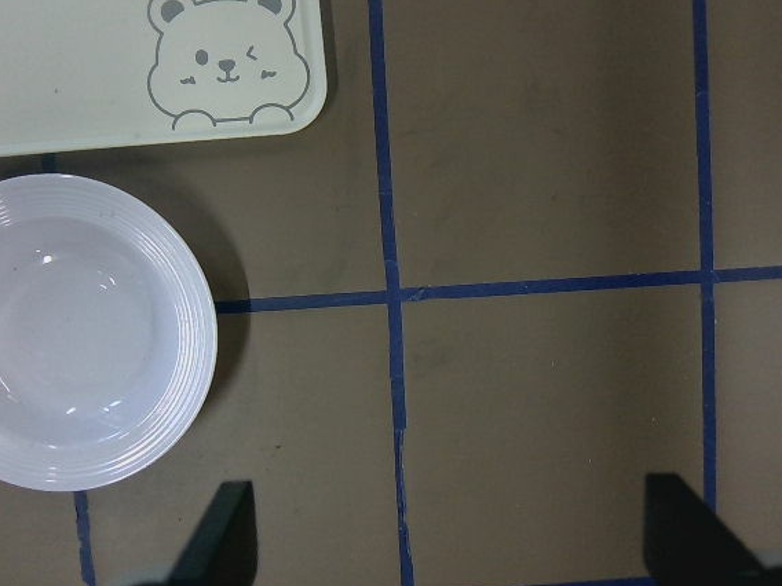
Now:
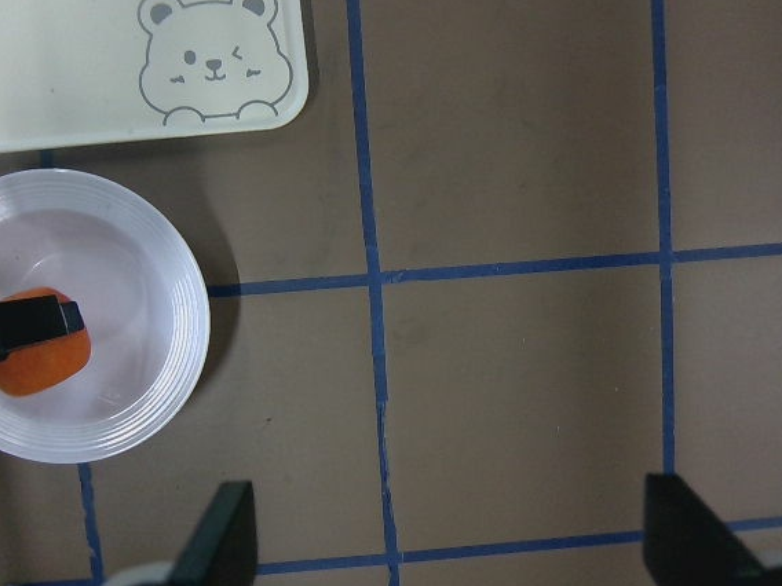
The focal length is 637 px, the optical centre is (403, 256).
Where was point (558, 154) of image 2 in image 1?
[592, 164]
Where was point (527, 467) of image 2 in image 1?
[557, 501]
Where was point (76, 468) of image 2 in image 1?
[72, 496]
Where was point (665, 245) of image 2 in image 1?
[706, 263]
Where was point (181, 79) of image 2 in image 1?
[191, 80]
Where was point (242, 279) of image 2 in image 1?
[253, 295]
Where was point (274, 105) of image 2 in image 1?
[290, 108]
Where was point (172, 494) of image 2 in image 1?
[173, 525]
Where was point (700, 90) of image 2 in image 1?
[745, 97]
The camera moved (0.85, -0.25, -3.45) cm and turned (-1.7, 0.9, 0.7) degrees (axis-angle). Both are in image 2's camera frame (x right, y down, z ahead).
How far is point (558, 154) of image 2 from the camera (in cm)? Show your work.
In image 1: (592, 164)
Lens distortion: small
Without the rotation = (592, 164) rotated by (1.7, -0.9, -0.7) degrees = (581, 143)
Disparity in x = 581 - 558 = 23 px
Pixels from centre = 581 - 403 = 178 px
Depth = (focal length * move right - pixels from centre * move ahead) / disparity = (637 * 0.85 - 178 * (-3.45)) / 23 = (541.45 - (-614.1)) / 23 = 1155.55 / 23 = 50.2 cm
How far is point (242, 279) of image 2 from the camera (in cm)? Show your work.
In image 1: (253, 295)
Lens distortion: small
Without the rotation = (253, 295) rotated by (1.7, -0.9, -0.7) degrees = (243, 278)
Disparity in x = 243 - 242 = 1 px, too small to triangulate
Depth ≈ 50.8 cm
